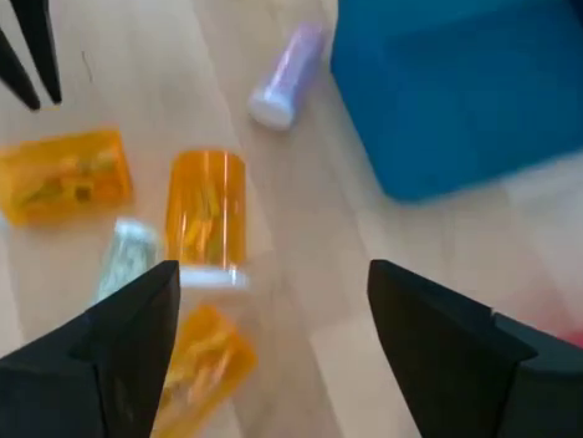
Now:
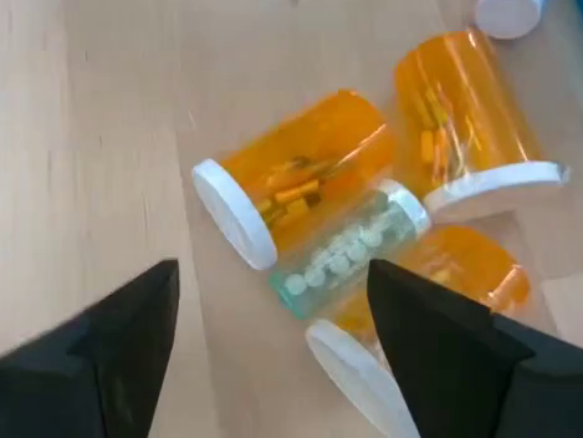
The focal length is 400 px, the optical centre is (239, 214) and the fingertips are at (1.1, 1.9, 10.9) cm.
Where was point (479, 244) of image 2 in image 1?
[212, 323]
